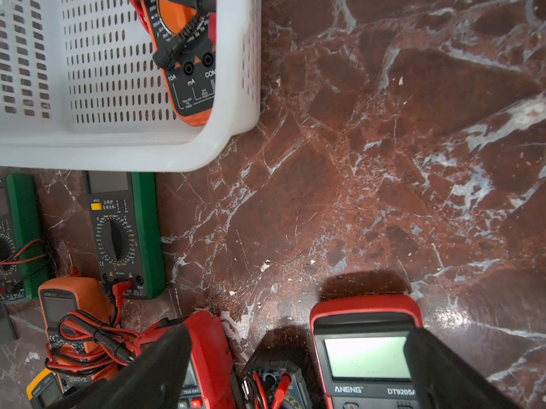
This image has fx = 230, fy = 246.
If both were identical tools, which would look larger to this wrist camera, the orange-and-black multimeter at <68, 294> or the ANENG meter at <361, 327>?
the ANENG meter

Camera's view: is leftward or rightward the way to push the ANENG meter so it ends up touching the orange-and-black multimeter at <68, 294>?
leftward

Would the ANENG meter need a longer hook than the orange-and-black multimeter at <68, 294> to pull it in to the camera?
no

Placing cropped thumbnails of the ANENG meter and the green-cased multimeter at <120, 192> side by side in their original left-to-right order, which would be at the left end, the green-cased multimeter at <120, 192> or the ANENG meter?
the green-cased multimeter

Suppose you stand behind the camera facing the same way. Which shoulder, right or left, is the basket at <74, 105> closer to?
left

